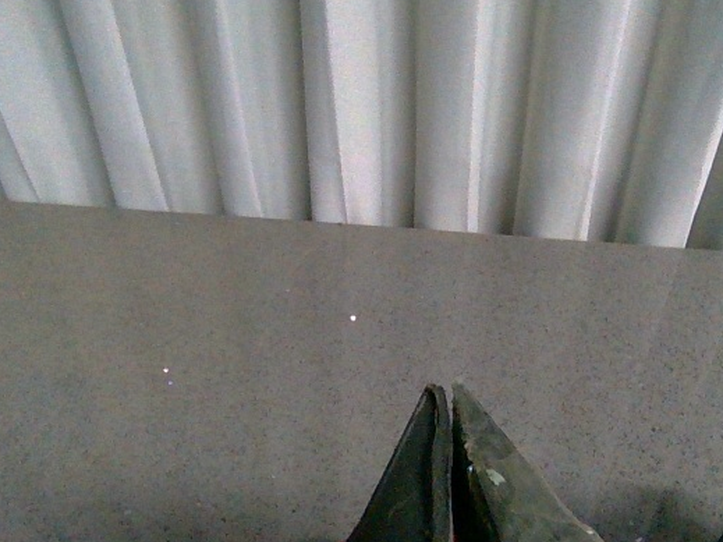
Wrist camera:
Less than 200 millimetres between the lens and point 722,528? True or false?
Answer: False
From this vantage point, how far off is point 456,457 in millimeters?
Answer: Point 456,457 appears at a camera distance of 79 millimetres.
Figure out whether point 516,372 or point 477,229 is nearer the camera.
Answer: In this photo, of point 477,229 and point 516,372, the one closer to the camera is point 516,372.
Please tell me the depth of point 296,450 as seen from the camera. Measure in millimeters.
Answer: Judging by eye, point 296,450 is 397 millimetres from the camera.
